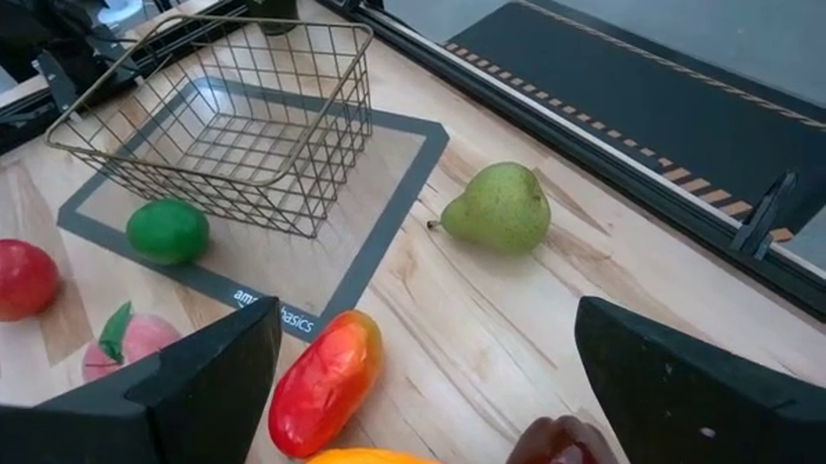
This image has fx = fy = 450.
- end effector to the matte green pear axial: 263 mm
- sideways and up-down gripper shift to the green leaf: 223 mm to the left; 128 mm down
- the green leaf distance along gripper axis: 209 mm
- the matte green pear side relative to gripper (left/right): Right
